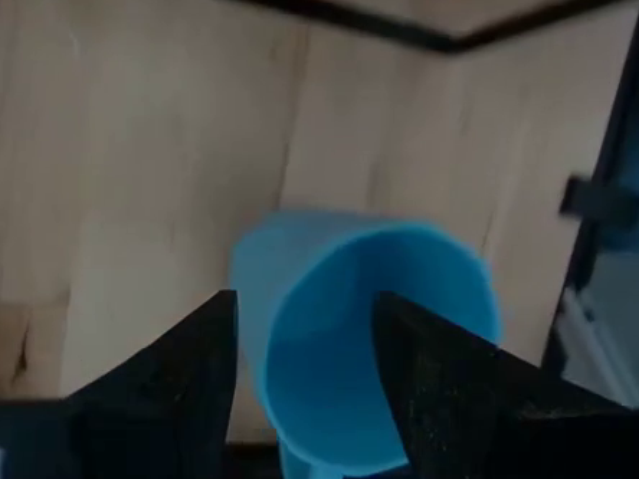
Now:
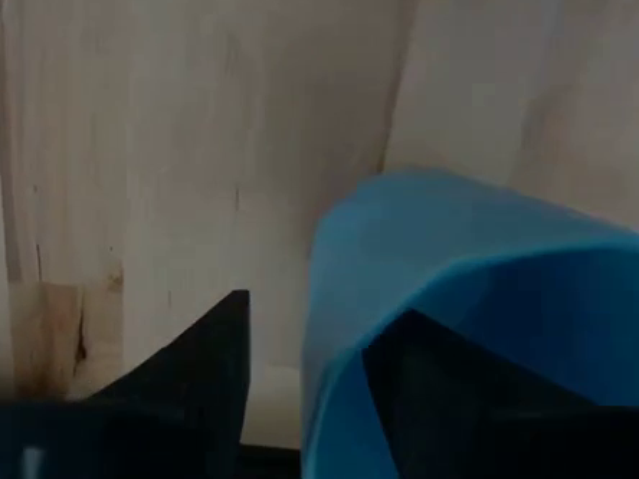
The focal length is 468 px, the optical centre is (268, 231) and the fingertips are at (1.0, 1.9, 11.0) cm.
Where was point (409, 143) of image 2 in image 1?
[295, 190]
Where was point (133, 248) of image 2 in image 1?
[81, 270]
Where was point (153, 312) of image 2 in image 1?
[96, 324]
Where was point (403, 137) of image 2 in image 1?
[291, 187]
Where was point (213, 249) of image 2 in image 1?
[148, 273]
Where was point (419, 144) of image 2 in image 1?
[302, 191]
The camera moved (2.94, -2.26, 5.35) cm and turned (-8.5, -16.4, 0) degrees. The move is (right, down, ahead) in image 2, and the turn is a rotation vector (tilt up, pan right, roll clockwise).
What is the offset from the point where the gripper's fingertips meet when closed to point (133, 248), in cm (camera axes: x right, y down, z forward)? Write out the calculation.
In image 1: (81, 270)
Lens distortion: small
Corrected for the turn = (81, 270) rotated by (8.5, 16.4, 0) degrees = (224, 200)
Parallax in x = 224 - 133 = 91 px
Pixels from centre = 224 - 268 = -44 px
Depth = (focal length × move right - pixels from centre × move ahead) / parallax = (468 × 2.94 - (-44) × 5.35) / 91 = (1375.92 - (-235.4)) / 91 = 1611.32 / 91 = 17.7 cm
Right of the camera = (x - centre x) × depth / focal length = (133 - 268) × 17.7 / 468 = -5.1 cm
Down from the camera = (y - centre y) × depth / focal length = (248 - 231) × 17.7 / 468 = 0.6 cm
From the fingertips = (right, down, depth) - fingertips = (-5.1, 0.6, 17.7) - (1.0, 1.9, 11.0) = (-6.1, -1.3, 6.7) cm
Between the fingers? no
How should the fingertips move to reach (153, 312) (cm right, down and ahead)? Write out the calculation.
In image 1: (96, 324)
Lens distortion: small
Corrected for the turn = (96, 324) rotated by (8.5, 16.4, 0) degrees = (239, 250)
Parallax in x = 239 - 153 = 86 px
Pixels from centre = 239 - 268 = -29 px
Depth = (focal length × move right - pixels from centre × move ahead) / parallax = (468 × 2.94 - (-29) × 5.35) / 86 = (1375.92 - (-155.15)) / 86 = 1531.07 / 86 = 17.8 cm
Right of the camera = (x - centre x) × depth / focal length = (153 - 268) × 17.8 / 468 = -4.4 cm
Down from the camera = (y - centre y) × depth / focal length = (312 - 231) × 17.8 / 468 = 3.1 cm
From the fingertips = (right, down, depth) - fingertips = (-4.4, 3.1, 17.8) - (1.0, 1.9, 11.0) = (-5.4, 1.2, 6.8) cm
Between the fingers? no
